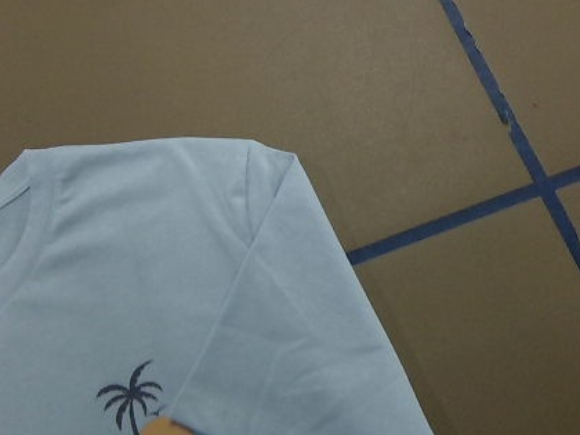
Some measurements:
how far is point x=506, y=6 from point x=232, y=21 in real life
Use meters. Roughly 0.207 m.
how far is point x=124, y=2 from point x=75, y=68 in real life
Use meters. Roughly 0.068 m.
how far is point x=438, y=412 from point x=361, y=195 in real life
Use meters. Roughly 0.148 m.
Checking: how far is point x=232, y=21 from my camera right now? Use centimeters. Roughly 49.7 cm.
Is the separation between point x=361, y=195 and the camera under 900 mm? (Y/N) Y.
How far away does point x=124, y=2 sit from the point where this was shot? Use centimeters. Roughly 51.8 cm.
